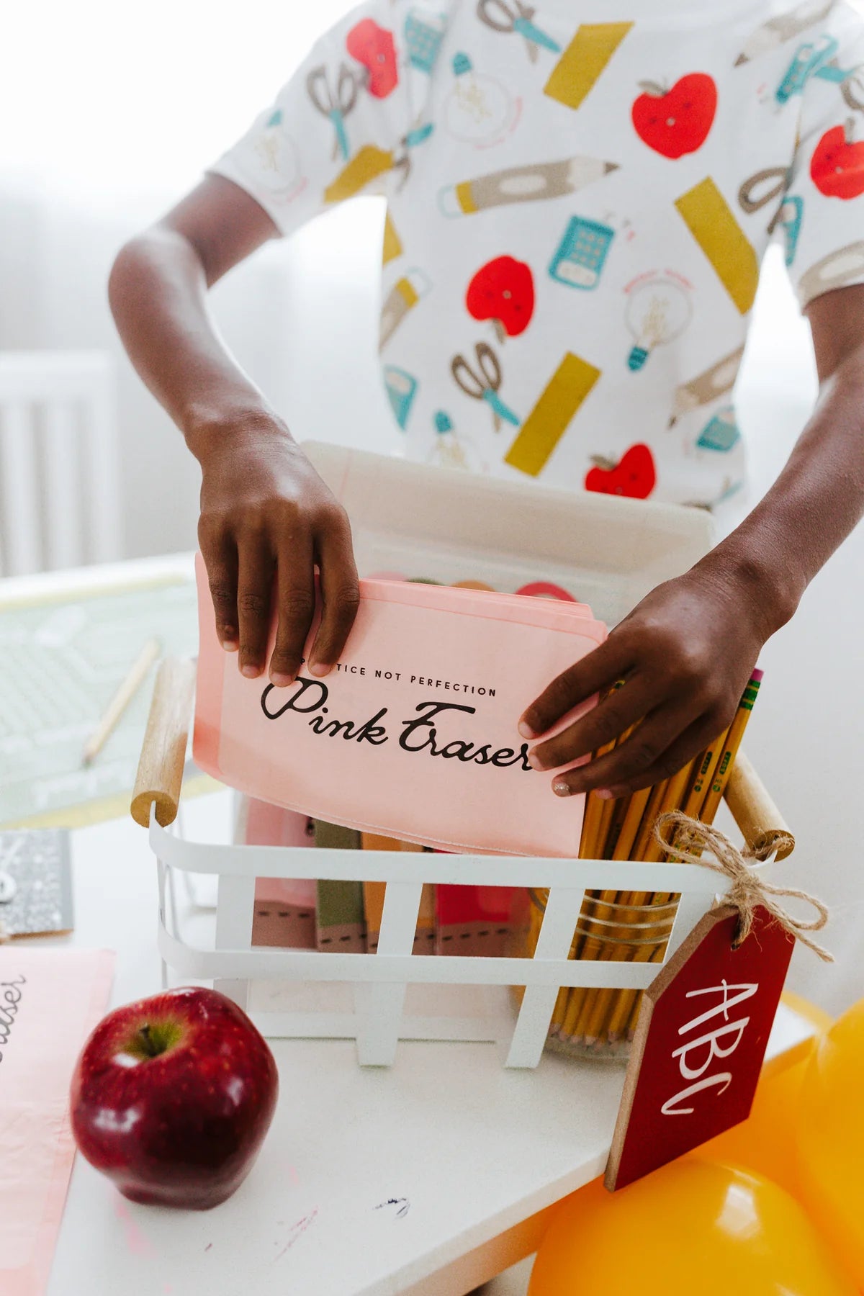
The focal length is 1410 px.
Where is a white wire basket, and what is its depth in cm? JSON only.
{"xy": [398, 941], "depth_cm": 58.2}
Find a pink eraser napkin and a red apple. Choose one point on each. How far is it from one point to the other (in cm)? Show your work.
Pink eraser napkin: pixel (405, 718), depth ≈ 57.6 cm
Red apple: pixel (173, 1098), depth ≈ 52.0 cm
Difference across the image ≈ 16.0 cm
Depth difference = 57.6 - 52.0 = 5.6 cm
Total distance = sqrt(difference across the image^2 + depth difference^2) = sqrt(16.0^2 + 5.6^2) = 17.0 cm
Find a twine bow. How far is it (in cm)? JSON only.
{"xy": [740, 876], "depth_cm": 57.9}
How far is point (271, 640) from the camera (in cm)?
56.8
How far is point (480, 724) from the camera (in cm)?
57.2
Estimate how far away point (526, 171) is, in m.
0.790
